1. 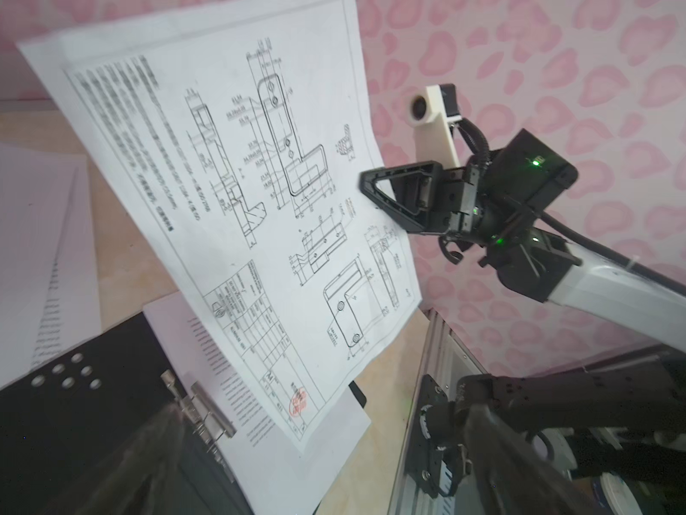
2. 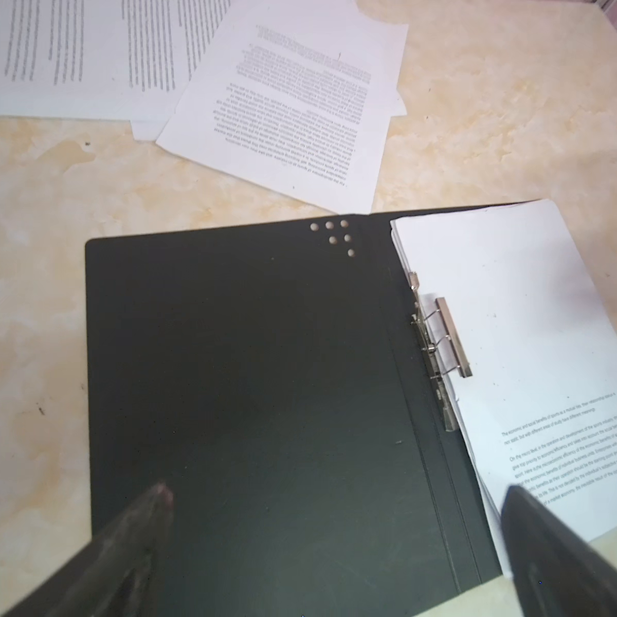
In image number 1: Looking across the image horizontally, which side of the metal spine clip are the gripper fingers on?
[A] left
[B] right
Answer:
B
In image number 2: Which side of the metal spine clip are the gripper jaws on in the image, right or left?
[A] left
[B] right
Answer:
A
